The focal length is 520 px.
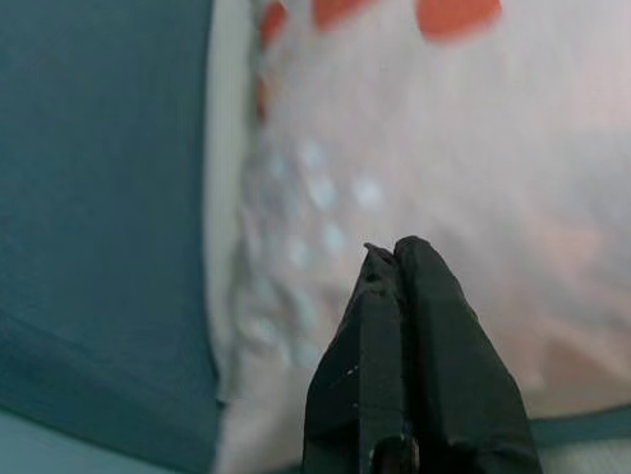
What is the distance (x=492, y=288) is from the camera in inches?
7.95

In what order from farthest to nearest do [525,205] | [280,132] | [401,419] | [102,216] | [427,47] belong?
[102,216] > [280,132] > [427,47] > [525,205] > [401,419]

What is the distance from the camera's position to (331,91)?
10.05 inches

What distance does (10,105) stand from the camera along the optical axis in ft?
0.997

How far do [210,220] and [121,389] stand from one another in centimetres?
14.9

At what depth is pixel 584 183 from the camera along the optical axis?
0.611ft

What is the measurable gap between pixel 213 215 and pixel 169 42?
0.598ft

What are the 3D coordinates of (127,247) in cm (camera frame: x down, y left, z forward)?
(0.7, 13.2, 37.7)

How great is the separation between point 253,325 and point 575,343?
0.486 ft

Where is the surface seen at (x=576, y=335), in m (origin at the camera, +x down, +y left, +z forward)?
(0.039, -0.104, 0.205)

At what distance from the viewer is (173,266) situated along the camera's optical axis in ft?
1.395

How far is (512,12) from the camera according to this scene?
0.713ft

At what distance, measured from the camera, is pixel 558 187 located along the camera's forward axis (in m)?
0.189

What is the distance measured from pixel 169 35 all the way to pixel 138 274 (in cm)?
24.8

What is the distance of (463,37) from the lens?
223 mm

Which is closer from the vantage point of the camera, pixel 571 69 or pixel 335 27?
pixel 571 69

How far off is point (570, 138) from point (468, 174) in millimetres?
39

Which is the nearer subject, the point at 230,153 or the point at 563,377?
the point at 563,377

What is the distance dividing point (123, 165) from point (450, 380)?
36.8cm

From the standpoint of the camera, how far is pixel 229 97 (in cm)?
50.2

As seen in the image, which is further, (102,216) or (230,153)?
(230,153)

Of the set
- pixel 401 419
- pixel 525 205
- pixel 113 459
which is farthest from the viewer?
pixel 113 459

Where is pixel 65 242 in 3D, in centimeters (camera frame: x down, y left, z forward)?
(0.3, 15.0, 32.4)
